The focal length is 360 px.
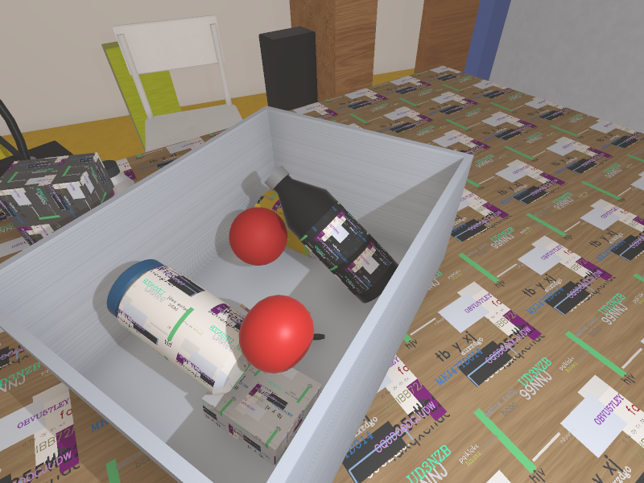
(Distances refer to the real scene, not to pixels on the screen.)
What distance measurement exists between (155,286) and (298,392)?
0.17m

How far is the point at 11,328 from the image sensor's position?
25.8cm

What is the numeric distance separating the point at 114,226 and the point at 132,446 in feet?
0.72

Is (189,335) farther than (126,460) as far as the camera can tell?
No

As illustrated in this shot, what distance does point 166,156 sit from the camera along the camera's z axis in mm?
771

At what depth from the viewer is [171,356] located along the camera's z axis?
0.32 m

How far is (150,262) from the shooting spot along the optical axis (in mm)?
361

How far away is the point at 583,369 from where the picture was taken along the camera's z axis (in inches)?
15.73

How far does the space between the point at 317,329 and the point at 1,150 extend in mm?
2306

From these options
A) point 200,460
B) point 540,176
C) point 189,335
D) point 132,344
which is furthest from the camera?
point 540,176

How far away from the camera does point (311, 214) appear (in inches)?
16.26

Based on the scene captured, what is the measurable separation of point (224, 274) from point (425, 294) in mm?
278

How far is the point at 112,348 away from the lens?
429 millimetres

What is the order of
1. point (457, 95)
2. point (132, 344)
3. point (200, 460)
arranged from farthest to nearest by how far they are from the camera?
1. point (457, 95)
2. point (132, 344)
3. point (200, 460)

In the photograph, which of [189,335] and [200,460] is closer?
[189,335]

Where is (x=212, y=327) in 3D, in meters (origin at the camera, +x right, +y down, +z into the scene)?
(-0.097, 0.075, 0.317)

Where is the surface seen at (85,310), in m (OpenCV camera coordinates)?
(-0.250, 0.073, 0.381)

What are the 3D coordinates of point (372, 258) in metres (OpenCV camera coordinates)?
(0.059, 0.020, 0.425)

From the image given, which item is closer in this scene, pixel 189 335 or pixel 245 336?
pixel 245 336

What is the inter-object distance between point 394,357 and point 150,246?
314 mm

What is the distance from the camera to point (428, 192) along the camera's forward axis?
1.529ft

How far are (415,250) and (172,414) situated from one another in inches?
11.75

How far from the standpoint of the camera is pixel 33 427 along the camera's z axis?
37.1 cm
